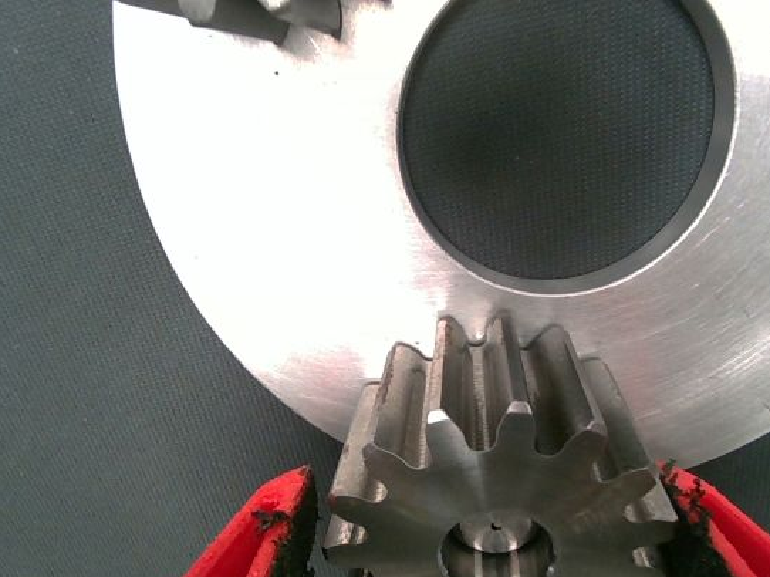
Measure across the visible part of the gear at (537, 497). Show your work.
Actual span ~ 4.9 cm
Endpoints: (338, 467), (675, 519)
Span in pixels = sqrt((675 - 338)**2 + (519 - 467)**2) = 341 px
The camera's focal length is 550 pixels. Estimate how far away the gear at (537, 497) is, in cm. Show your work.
Depth = focal length * actual span / span in pixels = 550 * 4.9 / 341 = 7.9 cm
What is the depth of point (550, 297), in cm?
9.8
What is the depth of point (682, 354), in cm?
10.0
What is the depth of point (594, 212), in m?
0.096
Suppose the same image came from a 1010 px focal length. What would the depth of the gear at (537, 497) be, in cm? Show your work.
Depth = focal length * actual span / span in pixels = 1010 * 4.9 / 341 = 14.5 cm
